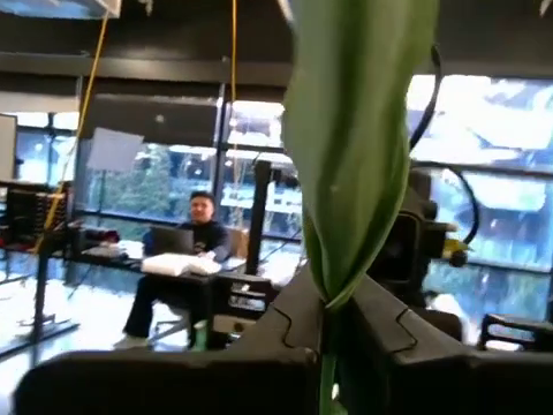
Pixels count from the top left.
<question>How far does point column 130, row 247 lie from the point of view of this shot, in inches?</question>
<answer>99.0 inches</answer>
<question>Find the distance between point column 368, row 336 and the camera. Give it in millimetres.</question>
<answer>67 millimetres</answer>
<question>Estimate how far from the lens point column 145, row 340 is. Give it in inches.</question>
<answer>109.6 inches</answer>
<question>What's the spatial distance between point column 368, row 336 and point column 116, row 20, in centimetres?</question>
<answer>423.2 centimetres</answer>
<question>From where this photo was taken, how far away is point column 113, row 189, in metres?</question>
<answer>3.794 metres</answer>
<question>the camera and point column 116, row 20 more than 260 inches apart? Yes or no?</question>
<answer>no</answer>
